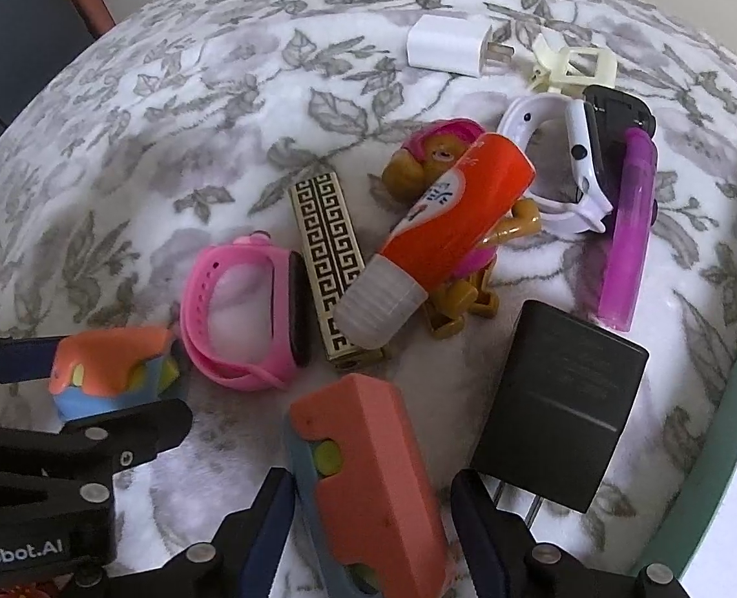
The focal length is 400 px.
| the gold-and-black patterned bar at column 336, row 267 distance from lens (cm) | 13.7 |
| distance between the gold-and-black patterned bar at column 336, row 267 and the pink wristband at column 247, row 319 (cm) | 4.3 |
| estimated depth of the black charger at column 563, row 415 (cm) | 9.3 |
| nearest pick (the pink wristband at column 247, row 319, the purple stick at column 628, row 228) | purple stick |
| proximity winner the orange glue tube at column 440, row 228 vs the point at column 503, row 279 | orange glue tube at column 440, row 228 |
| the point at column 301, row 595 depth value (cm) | 10.3 |
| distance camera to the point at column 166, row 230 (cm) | 18.2 |
